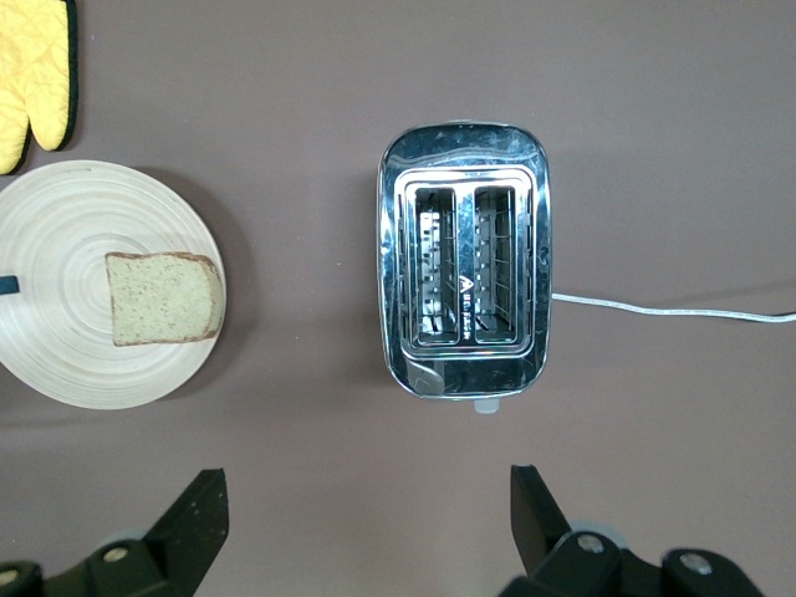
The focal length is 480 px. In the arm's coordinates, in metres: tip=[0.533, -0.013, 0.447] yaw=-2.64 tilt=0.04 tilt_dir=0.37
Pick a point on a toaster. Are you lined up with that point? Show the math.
Toaster: pixel (463, 218)
Going straight down, the gripper lands at: (399, 332)
Error right in the image ≈ 0.058 m
Error up in the image ≈ 0.103 m
Image right, in the arm's axes = (cos(yaw), sin(yaw)) = (cos(-2.64), sin(-2.64)) = (-0.877, -0.481)
Image up, in the arm's axes = (-sin(yaw), cos(yaw)) = (0.481, -0.877)
Move = error right × image right + error up × image up = 0.058 × (-0.877, -0.481) + 0.103 × (0.481, -0.877) = (-0.001, -0.118) m
Target = tip + move = (0.533, -0.013) + (-0.001, -0.118) = (0.532, -0.131) m
Length of the move = √((-0.001)² + (-0.118)²) = 0.118 m
Lined up (within 0.02 m)? 0.118 ≥ 0.02, so no
